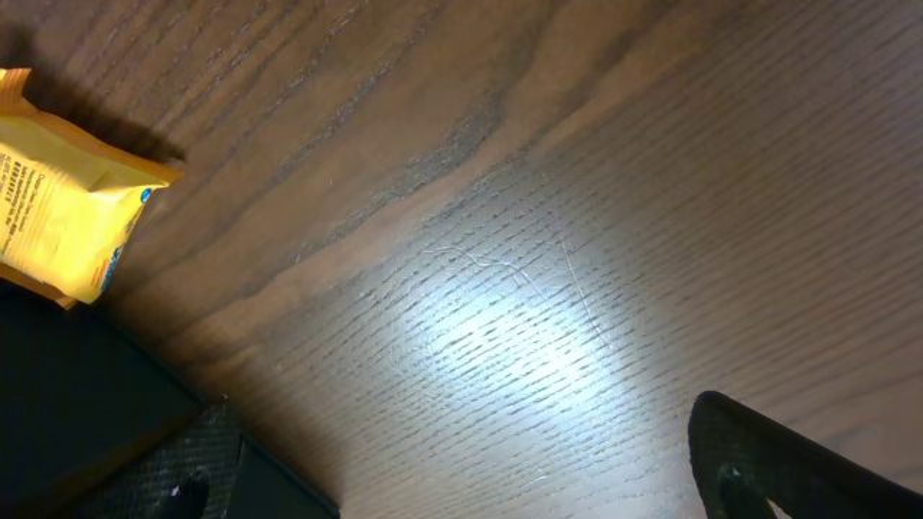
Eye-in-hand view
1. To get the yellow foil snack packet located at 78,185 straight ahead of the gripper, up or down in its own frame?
Up.
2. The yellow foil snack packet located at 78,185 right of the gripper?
Nope.
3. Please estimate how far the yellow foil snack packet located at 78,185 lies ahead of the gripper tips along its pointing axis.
0.070 m forward.
